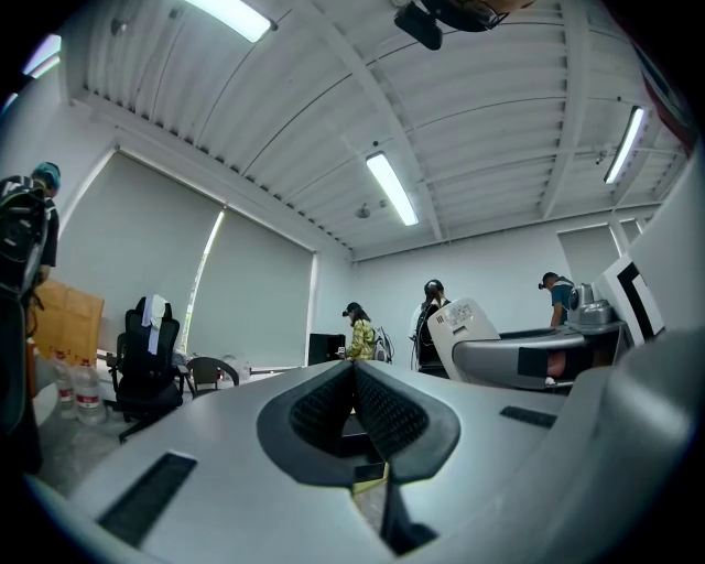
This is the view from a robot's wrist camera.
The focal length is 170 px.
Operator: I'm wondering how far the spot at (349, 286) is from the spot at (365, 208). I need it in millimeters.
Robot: 2375 millimeters
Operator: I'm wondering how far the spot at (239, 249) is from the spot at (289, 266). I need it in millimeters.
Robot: 984 millimeters
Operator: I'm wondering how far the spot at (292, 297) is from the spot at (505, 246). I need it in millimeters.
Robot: 4403 millimeters
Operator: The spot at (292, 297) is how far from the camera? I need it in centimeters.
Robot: 307.9 centimeters
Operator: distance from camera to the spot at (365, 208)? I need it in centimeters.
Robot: 230.6 centimeters
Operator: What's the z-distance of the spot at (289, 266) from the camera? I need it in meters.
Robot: 3.103 meters
